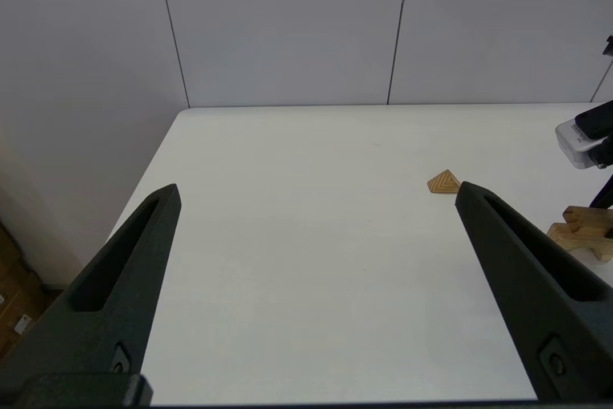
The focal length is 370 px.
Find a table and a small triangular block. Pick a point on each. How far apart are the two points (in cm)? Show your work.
Table: at (297, 257), depth ≈ 42.8 cm
Small triangular block: at (443, 182), depth ≈ 51.2 cm
Offset across the image ≈ 22.4 cm
Depth offset = 51.2 − 42.8 = 8.4 cm
Straight-line distance = √(offset across the image² + depth offset²) = √(22.4² + 8.4²) = 23.9 cm
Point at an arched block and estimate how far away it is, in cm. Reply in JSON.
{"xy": [582, 242], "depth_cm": 39.7}
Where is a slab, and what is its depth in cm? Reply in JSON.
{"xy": [591, 217], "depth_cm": 39.0}
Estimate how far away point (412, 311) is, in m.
0.371
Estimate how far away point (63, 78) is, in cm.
71.2
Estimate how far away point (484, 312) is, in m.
0.367
